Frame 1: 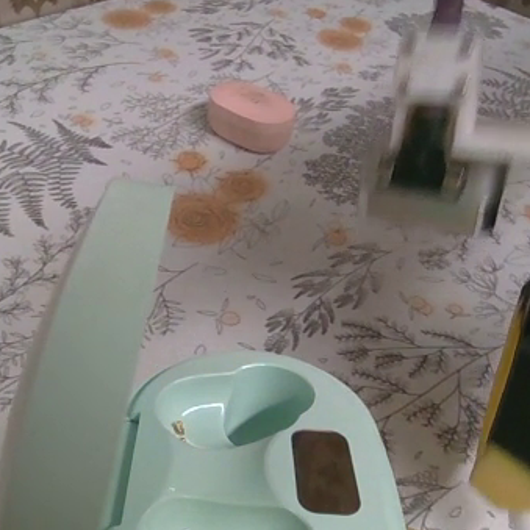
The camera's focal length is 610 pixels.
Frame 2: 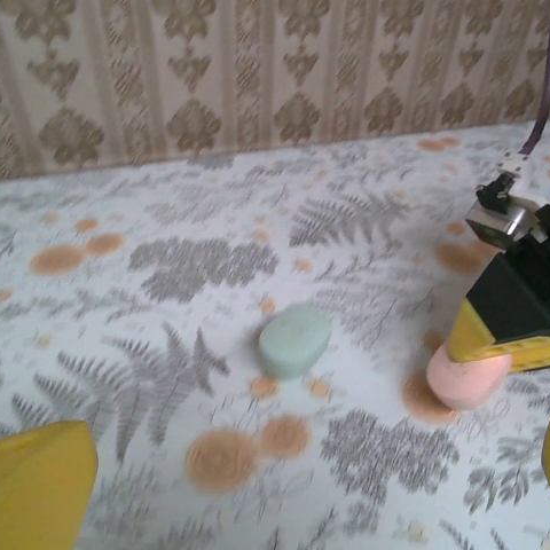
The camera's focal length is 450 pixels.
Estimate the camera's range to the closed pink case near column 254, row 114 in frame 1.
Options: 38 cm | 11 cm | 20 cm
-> 38 cm
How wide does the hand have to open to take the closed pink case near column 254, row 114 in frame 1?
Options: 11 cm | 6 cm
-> 6 cm
